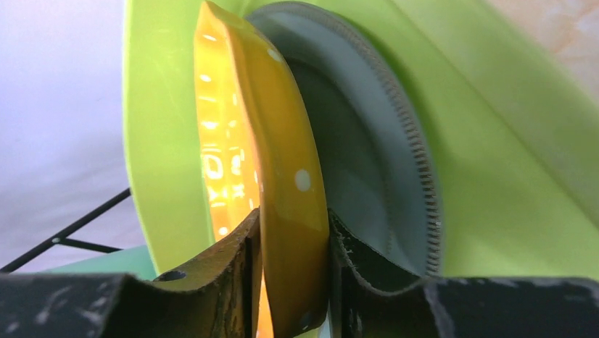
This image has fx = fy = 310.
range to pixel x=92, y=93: 461mm
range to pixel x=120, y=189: 572mm
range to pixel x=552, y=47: 96mm
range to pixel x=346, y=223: 168mm
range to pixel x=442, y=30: 118mm
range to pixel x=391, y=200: 139mm
